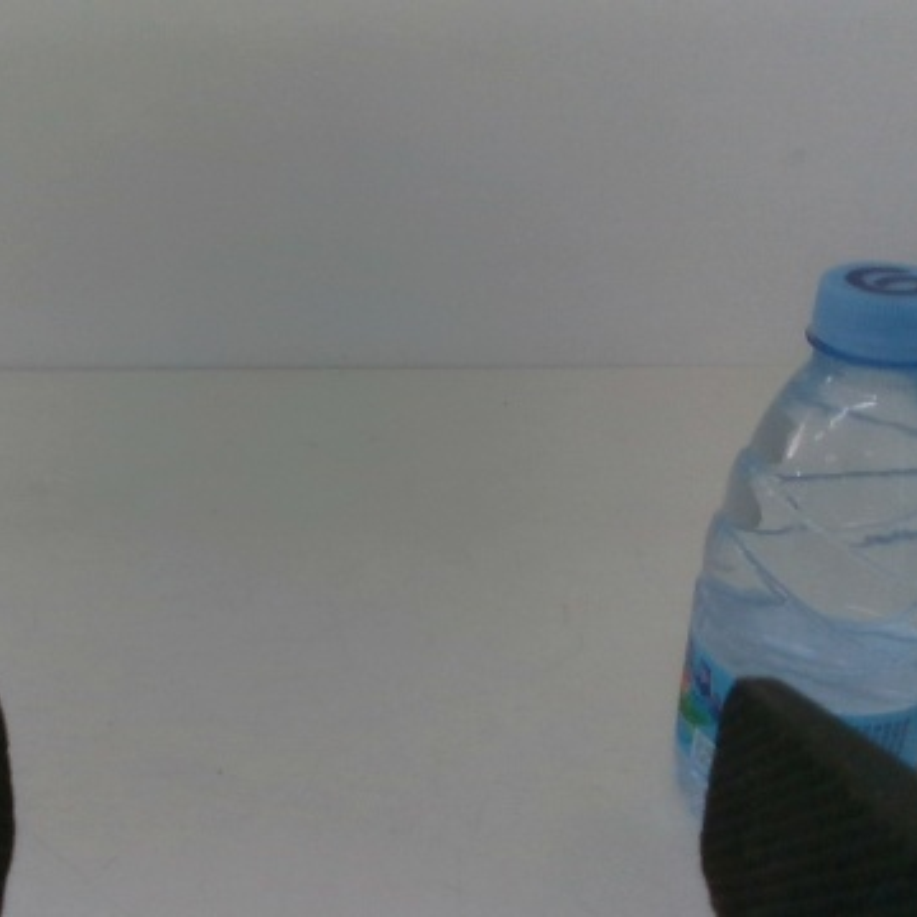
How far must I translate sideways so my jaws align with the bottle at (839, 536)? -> That's 11.7 cm to the right.
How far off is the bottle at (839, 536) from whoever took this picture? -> About 26.6 cm.
